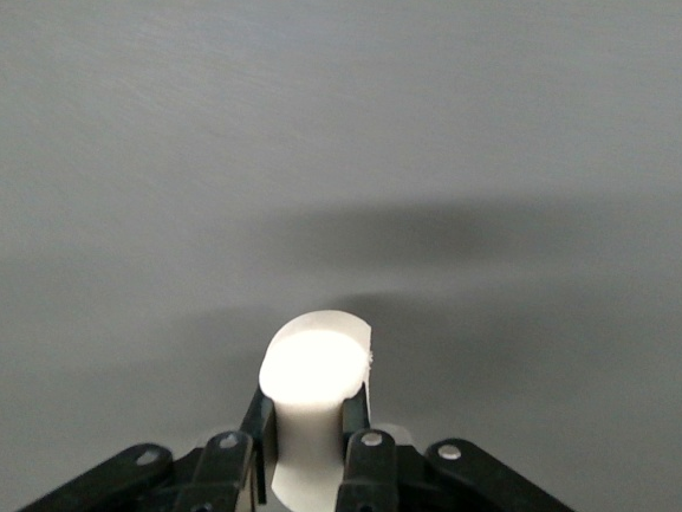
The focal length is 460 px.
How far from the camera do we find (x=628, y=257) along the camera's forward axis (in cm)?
21.7

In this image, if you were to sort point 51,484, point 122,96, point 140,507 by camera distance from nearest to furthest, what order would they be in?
point 140,507
point 122,96
point 51,484

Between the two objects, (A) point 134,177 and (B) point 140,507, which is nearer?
(B) point 140,507

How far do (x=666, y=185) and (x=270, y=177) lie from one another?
182 mm

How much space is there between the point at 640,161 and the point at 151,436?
272mm

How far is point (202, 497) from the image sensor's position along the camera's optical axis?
0.090 metres

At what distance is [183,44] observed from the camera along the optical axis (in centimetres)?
19.2

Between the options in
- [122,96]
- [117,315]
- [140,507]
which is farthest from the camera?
[117,315]

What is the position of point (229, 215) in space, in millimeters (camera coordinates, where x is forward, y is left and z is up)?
(209, 51, 18)

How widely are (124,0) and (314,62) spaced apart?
3.23 inches

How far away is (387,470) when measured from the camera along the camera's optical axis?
0.102 metres

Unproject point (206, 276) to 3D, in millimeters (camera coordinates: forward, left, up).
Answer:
(215, 63, -9)

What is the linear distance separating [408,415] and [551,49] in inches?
7.25

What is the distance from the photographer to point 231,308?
8.63 inches

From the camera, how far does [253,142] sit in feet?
0.661

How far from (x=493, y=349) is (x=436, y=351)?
0.093 feet

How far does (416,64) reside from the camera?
0.640 feet

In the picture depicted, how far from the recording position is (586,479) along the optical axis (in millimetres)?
246

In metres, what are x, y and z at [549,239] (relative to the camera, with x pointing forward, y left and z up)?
(0.214, -0.098, 0.008)

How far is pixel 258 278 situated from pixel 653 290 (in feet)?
0.628

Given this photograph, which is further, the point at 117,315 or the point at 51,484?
the point at 51,484

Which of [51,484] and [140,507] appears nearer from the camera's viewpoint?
[140,507]

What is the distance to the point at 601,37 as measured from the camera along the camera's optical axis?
194 mm
